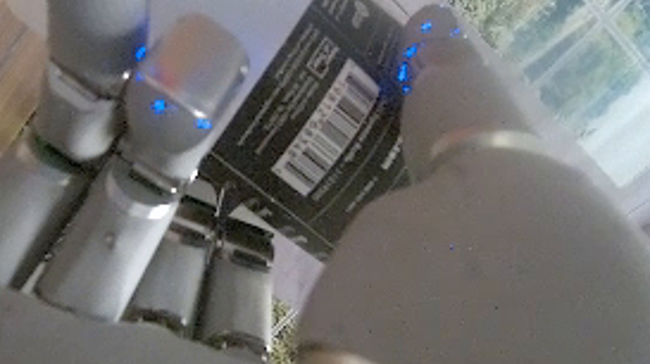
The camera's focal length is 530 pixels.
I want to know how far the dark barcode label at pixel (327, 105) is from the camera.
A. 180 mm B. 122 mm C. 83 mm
B. 122 mm

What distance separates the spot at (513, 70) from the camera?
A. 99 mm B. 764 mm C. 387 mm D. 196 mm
B. 764 mm

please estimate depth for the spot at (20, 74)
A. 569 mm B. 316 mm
A. 569 mm

